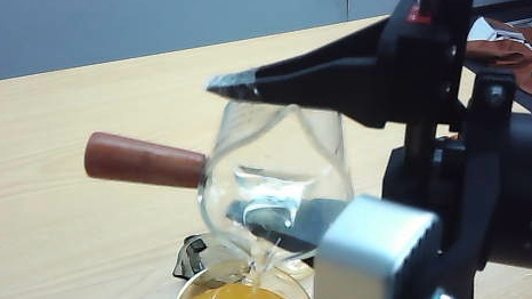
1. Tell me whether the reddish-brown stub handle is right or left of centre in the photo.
left
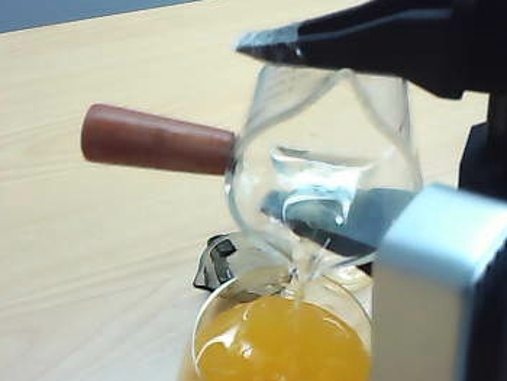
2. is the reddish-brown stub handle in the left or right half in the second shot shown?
left
